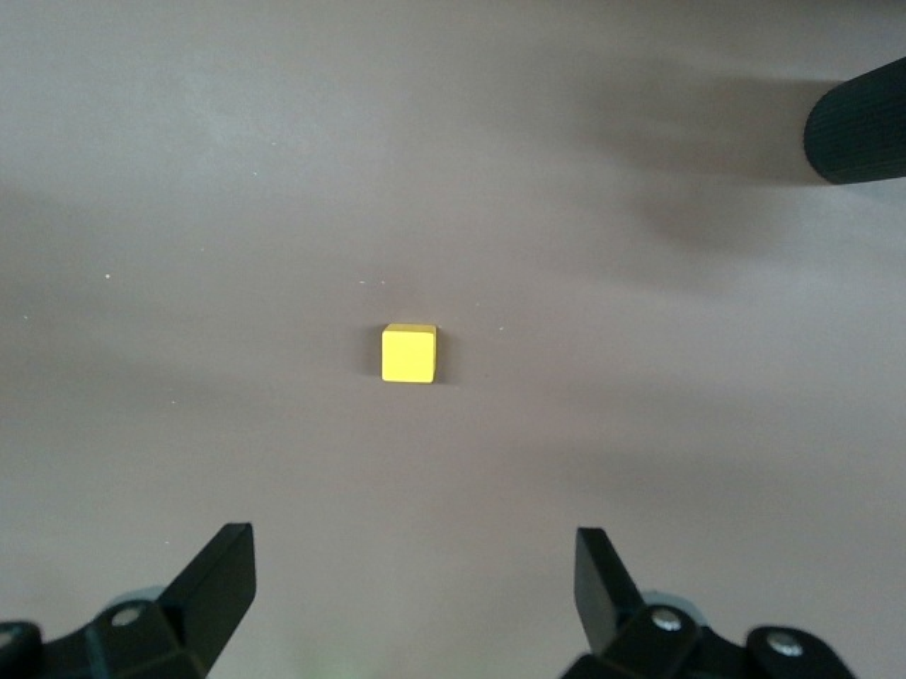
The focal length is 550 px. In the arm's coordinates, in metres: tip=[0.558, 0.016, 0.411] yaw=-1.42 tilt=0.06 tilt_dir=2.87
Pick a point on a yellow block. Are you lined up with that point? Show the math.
Yellow block: at (411, 345)
Spot straight below the gripper: (451, 333)
Error right in the picture ~ -0.036 m
Error up in the picture ~ -0.005 m
Picture right, in the arm's axes = (cos(yaw), sin(yaw)) = (cos(-1.42), sin(-1.42)) = (0.150, -0.989)
Picture up, in the arm's axes = (-sin(yaw), cos(yaw)) = (0.989, 0.150)
Move = error right * picture right + error up * picture up = -0.036 * (0.150, -0.989) + (-0.005) * (0.989, 0.150) = (-0.010, 0.035) m
Target = tip + move = (0.558, 0.016) + (-0.010, 0.035) = (0.548, 0.051) m
Length of the move = sqrt((-0.010)**2 + 0.035**2) = 0.036 m
Lined up (within 0.02 m)? 0.036 >= 0.02, so no
